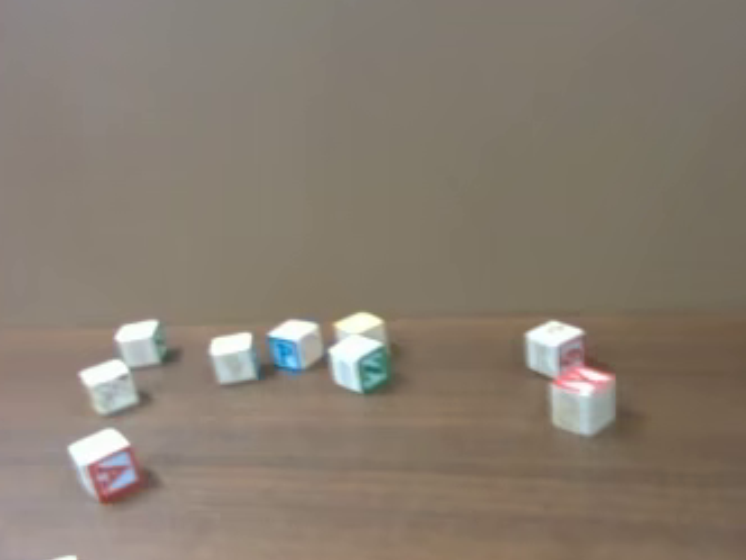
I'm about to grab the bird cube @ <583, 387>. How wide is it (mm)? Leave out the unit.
38

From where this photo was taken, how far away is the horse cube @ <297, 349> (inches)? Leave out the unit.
22.7

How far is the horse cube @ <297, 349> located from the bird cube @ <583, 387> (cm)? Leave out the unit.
23.9

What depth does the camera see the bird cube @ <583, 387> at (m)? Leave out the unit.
0.445

